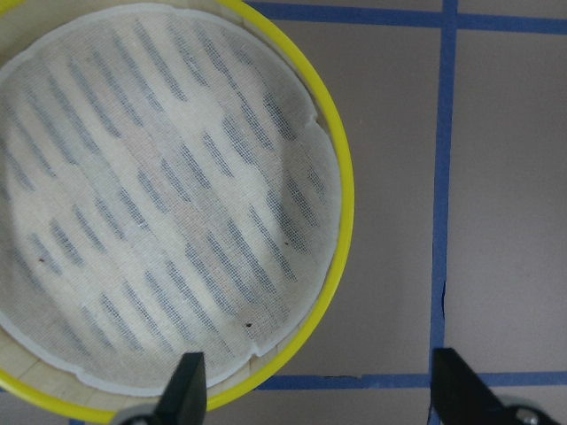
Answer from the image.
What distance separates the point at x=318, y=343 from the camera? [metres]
0.267 m.
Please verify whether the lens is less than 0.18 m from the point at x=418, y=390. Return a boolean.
False
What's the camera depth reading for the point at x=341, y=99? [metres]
Looks like 0.254 m.
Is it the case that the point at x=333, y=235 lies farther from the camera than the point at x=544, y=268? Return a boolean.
False
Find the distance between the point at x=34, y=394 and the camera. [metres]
I'd say 0.212 m.
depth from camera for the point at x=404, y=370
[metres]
I'd say 0.273 m.
